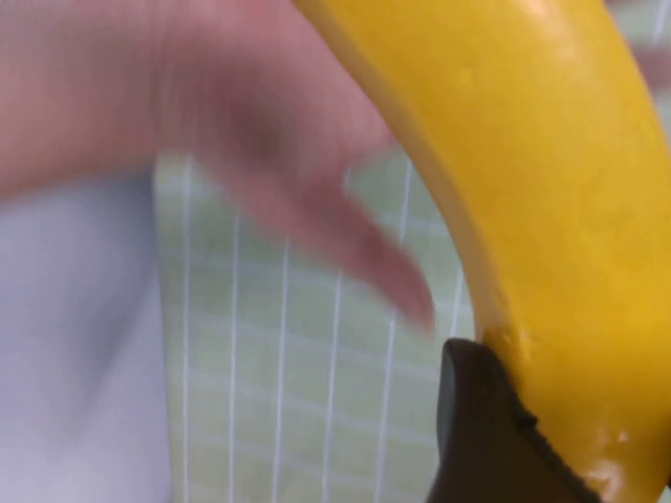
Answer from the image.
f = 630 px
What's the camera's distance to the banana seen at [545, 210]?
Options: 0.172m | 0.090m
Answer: 0.090m
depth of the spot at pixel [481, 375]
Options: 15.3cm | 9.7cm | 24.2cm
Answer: 9.7cm
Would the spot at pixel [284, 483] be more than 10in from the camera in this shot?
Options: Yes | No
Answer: Yes
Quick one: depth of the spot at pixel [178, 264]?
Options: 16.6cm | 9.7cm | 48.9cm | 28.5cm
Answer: 48.9cm
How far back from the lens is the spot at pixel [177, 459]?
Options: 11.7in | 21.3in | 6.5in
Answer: 21.3in
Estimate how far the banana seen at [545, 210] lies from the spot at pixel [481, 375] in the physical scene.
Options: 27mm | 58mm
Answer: 27mm
